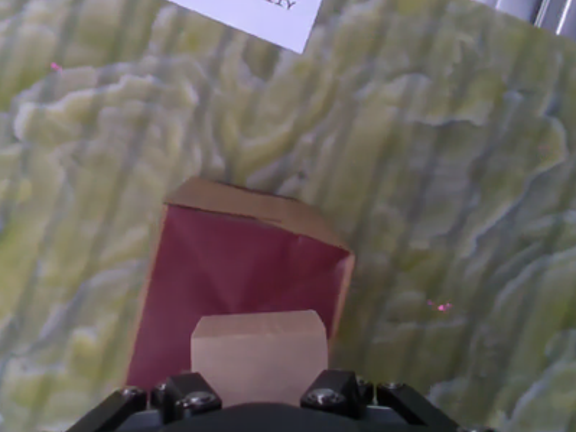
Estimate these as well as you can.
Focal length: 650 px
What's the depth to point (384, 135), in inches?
Maybe 21.2 in.

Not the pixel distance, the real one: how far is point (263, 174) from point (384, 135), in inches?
Just about 4.2 in.

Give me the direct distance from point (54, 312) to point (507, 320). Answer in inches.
Estimated: 14.8 in.

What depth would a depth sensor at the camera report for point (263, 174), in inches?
Maybe 20.9 in.

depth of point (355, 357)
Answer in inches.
It's about 21.8 in away.

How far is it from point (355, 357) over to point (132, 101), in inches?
roughly 11.0 in

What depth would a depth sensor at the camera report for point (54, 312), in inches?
It's about 20.7 in away.

